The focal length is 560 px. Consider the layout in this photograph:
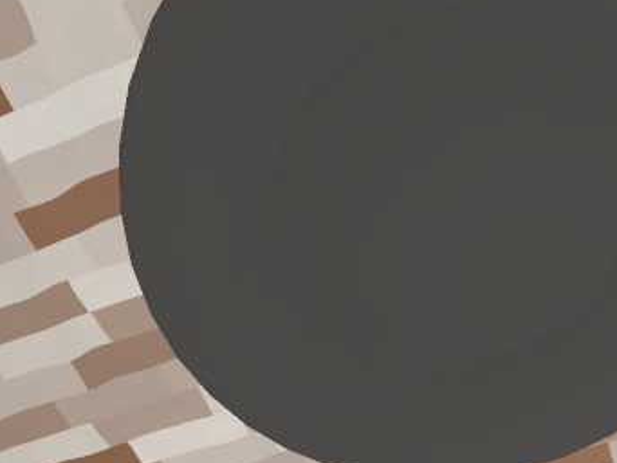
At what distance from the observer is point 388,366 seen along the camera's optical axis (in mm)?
240

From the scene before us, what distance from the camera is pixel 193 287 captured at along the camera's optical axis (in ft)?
0.718

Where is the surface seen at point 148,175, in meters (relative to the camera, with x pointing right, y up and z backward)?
(-0.056, 0.019, -0.203)

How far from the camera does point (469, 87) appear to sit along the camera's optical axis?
8.11 inches

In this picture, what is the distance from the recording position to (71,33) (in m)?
0.206

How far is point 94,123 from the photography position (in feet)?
0.706

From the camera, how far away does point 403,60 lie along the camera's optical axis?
0.203m

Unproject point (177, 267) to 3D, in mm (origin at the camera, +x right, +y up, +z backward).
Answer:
(-50, -14, -215)

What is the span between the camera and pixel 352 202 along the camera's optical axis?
219 millimetres

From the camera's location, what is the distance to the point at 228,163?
0.688 ft

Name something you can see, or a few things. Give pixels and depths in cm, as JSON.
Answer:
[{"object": "plate", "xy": [468, 154], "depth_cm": 21.3}]
